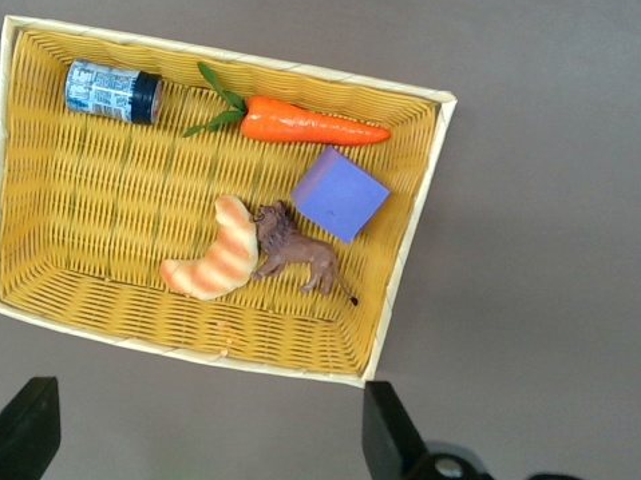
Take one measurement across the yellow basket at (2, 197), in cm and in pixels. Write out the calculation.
Actual size ≈ 29.1 cm
Edges: (176, 357), (231, 52)
Apparent size = sqrt((231 - 176)^2 + (357 - 52)^2) = 310 px
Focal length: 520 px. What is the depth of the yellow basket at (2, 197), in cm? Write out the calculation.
Depth = focal length * actual size / apparent size = 520 * 29.1 / 310 = 48.8 cm
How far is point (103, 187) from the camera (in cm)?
52.9
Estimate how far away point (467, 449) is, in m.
0.593
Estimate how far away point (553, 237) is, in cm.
52.9
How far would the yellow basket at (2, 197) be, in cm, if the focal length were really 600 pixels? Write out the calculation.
Depth = focal length * actual size / apparent size = 600 * 29.1 / 310 = 56.3 cm
